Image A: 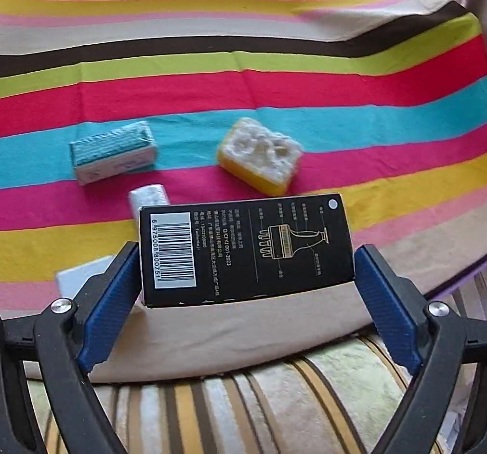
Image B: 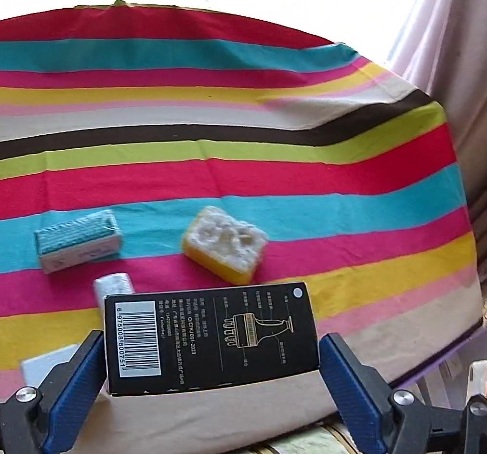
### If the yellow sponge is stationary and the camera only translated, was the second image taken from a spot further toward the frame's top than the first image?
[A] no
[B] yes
B

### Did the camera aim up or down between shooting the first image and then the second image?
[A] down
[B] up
B

